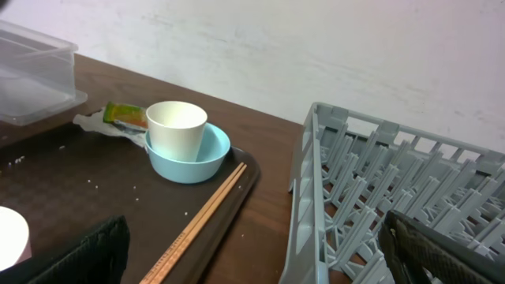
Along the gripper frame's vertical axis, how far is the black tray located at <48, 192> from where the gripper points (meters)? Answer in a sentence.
The up/down offset of the black tray located at <48, 192> from the tool axis, in the gripper's frame, is 0.101m down.
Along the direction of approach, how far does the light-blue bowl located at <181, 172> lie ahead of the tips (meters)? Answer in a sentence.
The forward distance from the fingertips along the gripper's axis to the light-blue bowl located at <181, 172> is 0.210m.
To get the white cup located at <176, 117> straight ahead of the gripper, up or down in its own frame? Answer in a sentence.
For pointing at the white cup located at <176, 117>, the required vertical shift in the end effector's frame is down.
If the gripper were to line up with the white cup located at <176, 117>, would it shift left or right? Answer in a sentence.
In this image, the white cup located at <176, 117> sits on the gripper's left.
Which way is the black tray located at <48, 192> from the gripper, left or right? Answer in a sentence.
With respect to the fingers, the black tray located at <48, 192> is located on the left.
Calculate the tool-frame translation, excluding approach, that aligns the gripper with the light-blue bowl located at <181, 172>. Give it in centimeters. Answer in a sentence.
Aligning the claw with the light-blue bowl located at <181, 172> in the gripper's frame takes 8.9cm left and 10.2cm down.
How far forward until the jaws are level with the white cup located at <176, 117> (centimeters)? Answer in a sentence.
The axial distance from the jaws to the white cup located at <176, 117> is 25.7cm.
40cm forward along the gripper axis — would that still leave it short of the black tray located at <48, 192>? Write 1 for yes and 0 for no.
0
